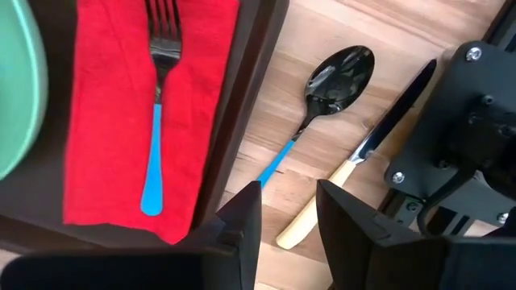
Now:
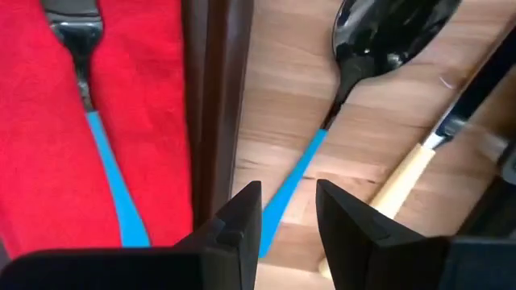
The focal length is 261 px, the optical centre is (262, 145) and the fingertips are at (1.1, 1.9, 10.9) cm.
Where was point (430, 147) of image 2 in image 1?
[355, 163]
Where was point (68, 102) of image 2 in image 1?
[144, 96]
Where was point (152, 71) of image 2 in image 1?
[202, 88]
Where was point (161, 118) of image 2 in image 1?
[199, 116]
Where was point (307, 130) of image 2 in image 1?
[283, 140]
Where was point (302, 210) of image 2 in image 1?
[272, 195]
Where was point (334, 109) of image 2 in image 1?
[300, 130]
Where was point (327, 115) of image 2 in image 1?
[296, 133]
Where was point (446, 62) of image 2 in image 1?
[364, 114]
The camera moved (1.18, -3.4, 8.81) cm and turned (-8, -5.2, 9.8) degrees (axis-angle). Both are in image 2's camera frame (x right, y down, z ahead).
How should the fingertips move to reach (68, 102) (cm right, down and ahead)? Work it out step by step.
In image 1: (144, 96)
Lens distortion: small
With the camera's turn undone = (144, 96) rotated by (8, 5.2, -9.8) degrees = (159, 79)
Disparity in x = 159 - 68 = 91 px
Pixels from centre = 159 - 262 = -103 px
Depth = (focal length * move right - pixels from centre * move ahead) / disparity = (261 * 1.18 - (-103) * 8.81) / 91 = (307.98 - (-907.43)) / 91 = 1215.41 / 91 = 13.4 cm
Right of the camera = (x - centre x) * depth / focal length = (68 - 262) * 13.4 / 261 = -10.0 cm
Down from the camera = (y - centre y) * depth / focal length = (102 - 145) * 13.4 / 261 = -2.2 cm
Offset = (right, down, depth) - fingertips = (-10.0, -2.2, 13.4) - (1.1, 1.9, 10.9) = (-11.1, -4.1, 2.5) cm
Between the fingers? no
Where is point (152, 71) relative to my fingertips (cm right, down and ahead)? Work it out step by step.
In image 1: (202, 88)
Lens distortion: small
With the camera's turn undone = (202, 88) rotated by (8, 5.2, -9.8) degrees = (213, 59)
Disparity in x = 213 - 152 = 61 px
Pixels from centre = 213 - 262 = -49 px
Depth = (focal length * move right - pixels from centre * move ahead) / disparity = (261 * 1.18 - (-49) * 8.81) / 61 = (307.98 - (-431.69)) / 61 = 739.67 / 61 = 12.1 cm
Right of the camera = (x - centre x) * depth / focal length = (152 - 262) * 12.1 / 261 = -5.1 cm
Down from the camera = (y - centre y) * depth / focal length = (71 - 145) * 12.1 / 261 = -3.4 cm
Offset = (right, down, depth) - fingertips = (-5.1, -3.4, 12.1) - (1.1, 1.9, 10.9) = (-6.2, -5.3, 1.2) cm
Between the fingers? no
